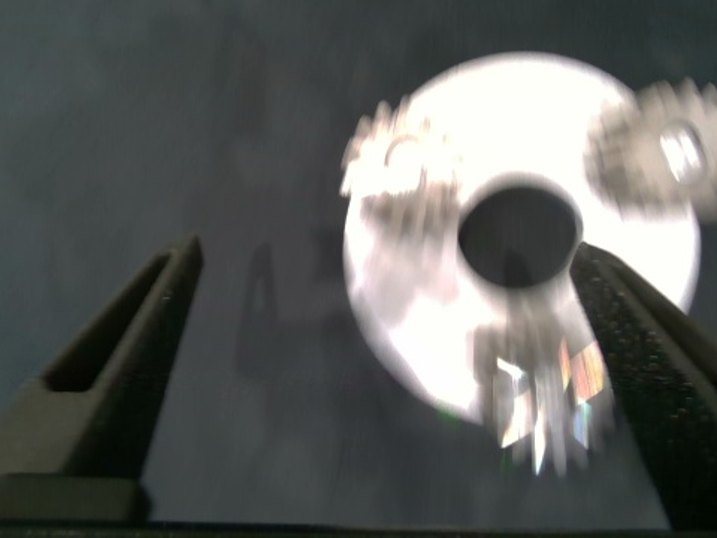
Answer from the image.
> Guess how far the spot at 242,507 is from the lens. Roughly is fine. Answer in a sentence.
From the lens, the spot at 242,507 is about 8 in away.
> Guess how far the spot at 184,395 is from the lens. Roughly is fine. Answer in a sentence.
From the lens, the spot at 184,395 is about 8 in away.
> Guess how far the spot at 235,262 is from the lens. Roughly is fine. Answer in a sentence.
From the lens, the spot at 235,262 is about 8 in away.
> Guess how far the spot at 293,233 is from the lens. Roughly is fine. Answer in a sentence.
From the lens, the spot at 293,233 is about 8 in away.
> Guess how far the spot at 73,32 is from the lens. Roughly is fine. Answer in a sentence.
From the lens, the spot at 73,32 is about 8 in away.
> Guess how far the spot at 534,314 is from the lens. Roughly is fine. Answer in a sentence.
From the lens, the spot at 534,314 is about 8 in away.
